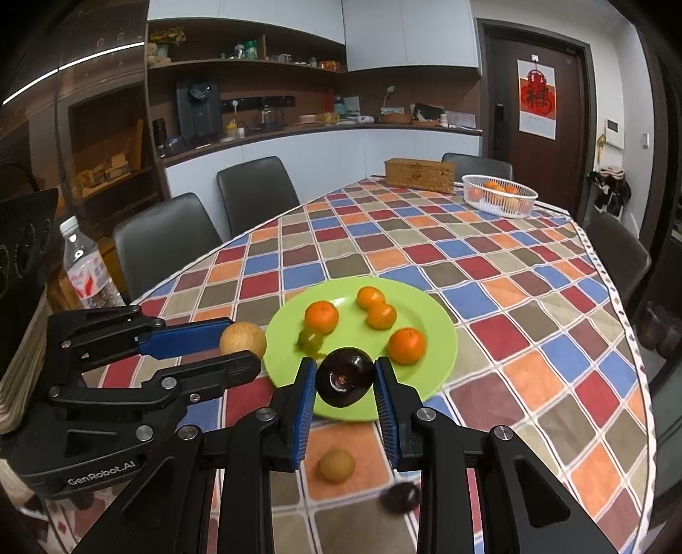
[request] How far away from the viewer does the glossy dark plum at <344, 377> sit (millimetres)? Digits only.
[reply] 112
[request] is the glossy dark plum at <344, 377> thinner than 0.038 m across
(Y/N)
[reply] Y
